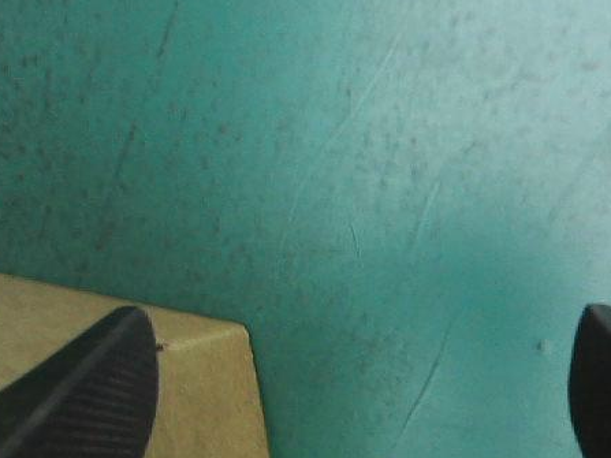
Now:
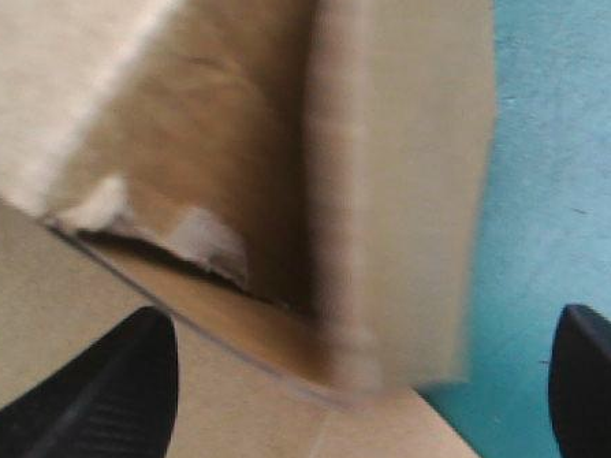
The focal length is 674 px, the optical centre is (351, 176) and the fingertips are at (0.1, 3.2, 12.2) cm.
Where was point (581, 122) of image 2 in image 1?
[329, 319]
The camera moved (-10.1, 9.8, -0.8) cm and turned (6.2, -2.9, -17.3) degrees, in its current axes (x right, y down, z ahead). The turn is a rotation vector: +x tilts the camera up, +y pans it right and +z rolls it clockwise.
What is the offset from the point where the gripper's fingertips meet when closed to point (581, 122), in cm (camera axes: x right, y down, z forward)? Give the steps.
Match in image 1: (329, 319)
Lens distortion: small
Without the rotation = (329, 319) rotated by (-6.2, 2.9, 17.3) degrees = (309, 387)
Shift in x = 309 − 581 = -272 px
Pixels from centre = 309 − 351 = -42 px
Depth = (focal length × move right − pixels from centre × move ahead) ÷ shift = (674 × (-10.1) − (-42) × (-0.8)) ÷ (-272) = (-6807.4 − 33.6) ÷ (-272) = -6841 ÷ (-272) = 25.2 cm
Right of the camera = (x − centre x) × depth ÷ focal length = (581 − 351) × 25.2 ÷ 674 = 8.6 cm
Down from the camera = (y − centre y) × depth ÷ focal length = (122 − 176) × 25.2 ÷ 674 = -2.0 cm
Offset = (right, down, depth) − fingertips = (8.6, -2.0, 25.2) − (0.1, 3.2, 12.2) = (8.5, -5.2, 13.0) cm
If I closed now, would that point be between the fingertips? no
